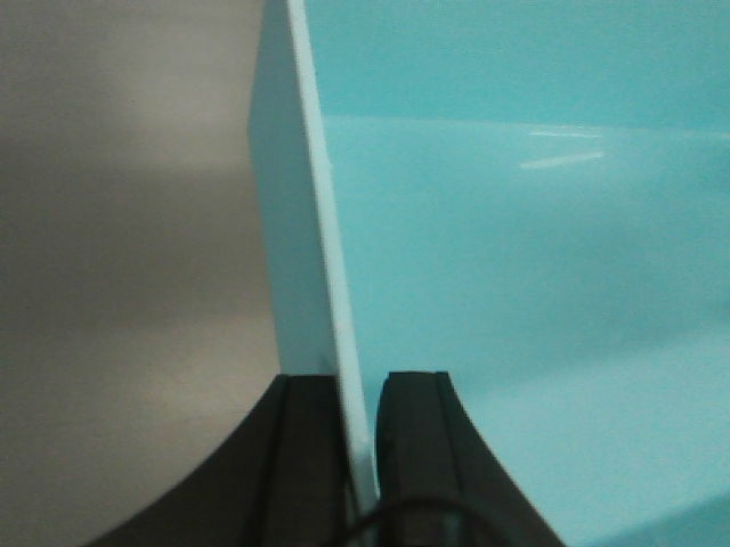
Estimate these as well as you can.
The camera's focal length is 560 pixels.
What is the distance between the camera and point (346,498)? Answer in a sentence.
I'd say 8.1 centimeters.

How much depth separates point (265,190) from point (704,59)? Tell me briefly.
By about 5.4 centimeters.

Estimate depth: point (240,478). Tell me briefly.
7.5 centimeters or so.

